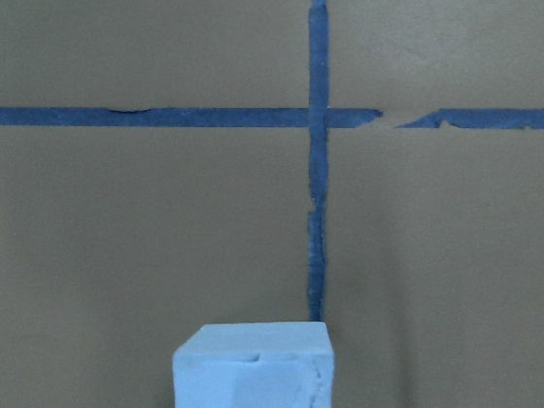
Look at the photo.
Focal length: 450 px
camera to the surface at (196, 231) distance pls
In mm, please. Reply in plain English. Relative to the camera, the surface at (196, 231) sits at a depth of 237 millimetres.
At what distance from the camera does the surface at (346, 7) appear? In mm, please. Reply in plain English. The surface at (346, 7) lies at roughly 240 millimetres from the camera.
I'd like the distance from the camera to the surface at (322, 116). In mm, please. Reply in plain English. The surface at (322, 116) lies at roughly 236 millimetres from the camera.
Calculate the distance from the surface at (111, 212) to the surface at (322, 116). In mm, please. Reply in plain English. Between the surface at (111, 212) and the surface at (322, 116), the distance is 124 millimetres.
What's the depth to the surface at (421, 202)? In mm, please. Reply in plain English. The camera is separated from the surface at (421, 202) by 231 millimetres.
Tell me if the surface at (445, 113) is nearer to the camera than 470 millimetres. Yes
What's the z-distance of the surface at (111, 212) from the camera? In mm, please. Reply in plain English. The estimated depth of the surface at (111, 212) from the camera is 239 millimetres.
